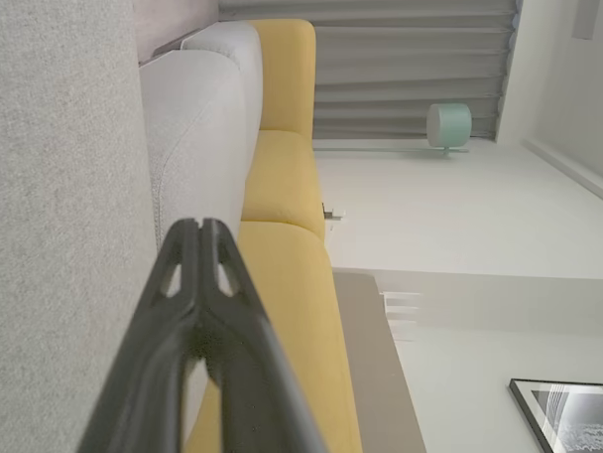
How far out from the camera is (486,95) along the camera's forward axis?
3.789 metres

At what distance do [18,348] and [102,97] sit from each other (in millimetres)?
155

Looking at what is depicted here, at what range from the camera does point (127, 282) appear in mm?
319

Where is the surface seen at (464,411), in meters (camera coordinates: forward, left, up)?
(1.793, -0.533, -0.619)

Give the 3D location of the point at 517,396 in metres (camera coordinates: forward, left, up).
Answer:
(1.872, -0.728, -0.585)

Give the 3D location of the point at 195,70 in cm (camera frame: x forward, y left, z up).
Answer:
(115.9, 25.9, 38.9)

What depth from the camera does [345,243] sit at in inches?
91.68

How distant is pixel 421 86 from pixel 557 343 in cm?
215.3

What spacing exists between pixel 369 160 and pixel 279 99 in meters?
0.873

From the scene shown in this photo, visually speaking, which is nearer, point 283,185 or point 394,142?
point 283,185

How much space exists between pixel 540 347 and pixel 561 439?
49.9cm

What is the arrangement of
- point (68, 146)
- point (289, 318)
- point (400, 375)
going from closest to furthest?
point (68, 146) → point (289, 318) → point (400, 375)

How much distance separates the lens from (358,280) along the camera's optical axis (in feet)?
6.879

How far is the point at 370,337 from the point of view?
1.761 m

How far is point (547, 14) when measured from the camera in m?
3.350

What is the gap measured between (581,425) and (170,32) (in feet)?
6.653

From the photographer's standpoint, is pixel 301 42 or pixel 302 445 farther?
pixel 301 42

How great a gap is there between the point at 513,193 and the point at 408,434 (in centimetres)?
194.1

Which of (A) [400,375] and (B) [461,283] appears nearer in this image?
(A) [400,375]

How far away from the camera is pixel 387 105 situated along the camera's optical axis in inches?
148.98

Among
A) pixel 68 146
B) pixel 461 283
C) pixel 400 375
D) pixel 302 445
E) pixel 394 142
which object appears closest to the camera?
pixel 302 445

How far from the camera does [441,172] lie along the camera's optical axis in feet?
10.709

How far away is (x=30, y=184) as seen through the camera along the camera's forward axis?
188 millimetres
